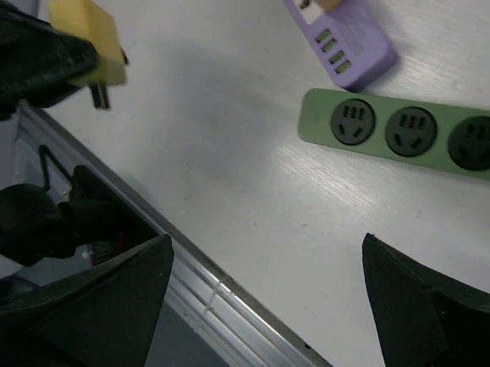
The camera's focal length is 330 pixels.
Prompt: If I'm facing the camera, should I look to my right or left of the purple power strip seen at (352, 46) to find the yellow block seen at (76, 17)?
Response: right

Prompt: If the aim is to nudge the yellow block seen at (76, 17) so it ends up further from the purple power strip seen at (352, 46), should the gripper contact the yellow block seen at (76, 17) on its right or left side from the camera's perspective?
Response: right

